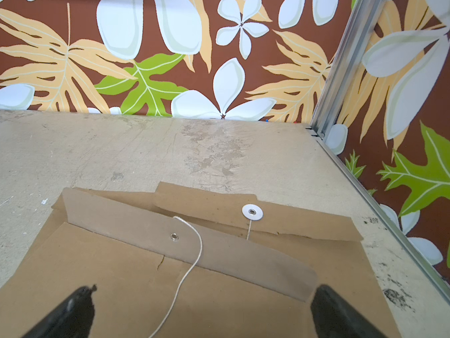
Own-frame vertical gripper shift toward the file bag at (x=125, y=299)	down
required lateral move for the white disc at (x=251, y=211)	right
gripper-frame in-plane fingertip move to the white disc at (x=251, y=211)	0.058 metres right; 0.072 metres down
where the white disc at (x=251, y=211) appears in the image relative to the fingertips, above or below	above
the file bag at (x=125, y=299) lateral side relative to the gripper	left
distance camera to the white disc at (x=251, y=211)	0.267 metres
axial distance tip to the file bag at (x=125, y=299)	0.057 metres
